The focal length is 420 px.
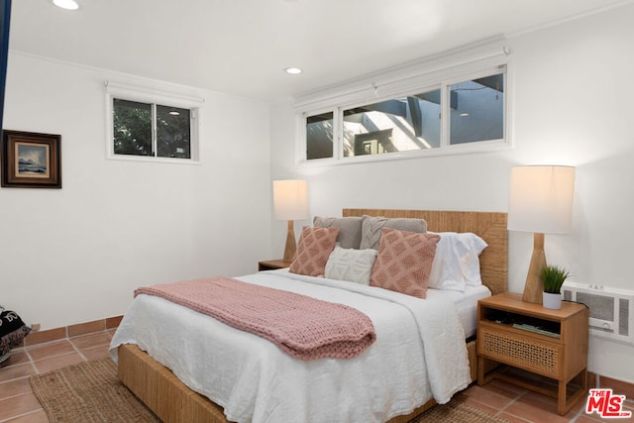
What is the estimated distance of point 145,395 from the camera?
241cm

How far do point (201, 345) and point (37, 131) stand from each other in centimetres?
265

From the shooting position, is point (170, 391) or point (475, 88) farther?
point (475, 88)

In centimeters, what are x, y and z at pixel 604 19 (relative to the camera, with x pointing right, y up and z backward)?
(180, 120, -259)

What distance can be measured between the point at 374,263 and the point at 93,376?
2107 millimetres

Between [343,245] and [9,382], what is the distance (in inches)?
100

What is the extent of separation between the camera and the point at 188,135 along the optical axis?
454 centimetres

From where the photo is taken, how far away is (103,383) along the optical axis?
9.08 feet

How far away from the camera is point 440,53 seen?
3.37m

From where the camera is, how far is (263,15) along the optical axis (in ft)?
8.82

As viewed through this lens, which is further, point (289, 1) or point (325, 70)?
point (325, 70)

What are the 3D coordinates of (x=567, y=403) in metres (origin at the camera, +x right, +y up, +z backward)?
(1.46, -1.12, -2.42)

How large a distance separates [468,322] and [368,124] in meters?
2.20

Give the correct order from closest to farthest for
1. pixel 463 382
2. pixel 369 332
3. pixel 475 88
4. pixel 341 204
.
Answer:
pixel 369 332 → pixel 463 382 → pixel 475 88 → pixel 341 204

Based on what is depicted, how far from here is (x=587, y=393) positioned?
2594mm

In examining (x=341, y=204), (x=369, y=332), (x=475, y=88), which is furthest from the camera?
(x=341, y=204)

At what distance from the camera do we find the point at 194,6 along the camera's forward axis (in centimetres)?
257

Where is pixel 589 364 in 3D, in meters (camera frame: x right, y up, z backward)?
(1.75, -0.98, -2.67)

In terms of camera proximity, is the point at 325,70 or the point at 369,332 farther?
the point at 325,70

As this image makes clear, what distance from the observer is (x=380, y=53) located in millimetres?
3393

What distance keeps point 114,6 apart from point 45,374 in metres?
2.53

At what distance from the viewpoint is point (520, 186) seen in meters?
2.61

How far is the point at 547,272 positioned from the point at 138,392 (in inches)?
101
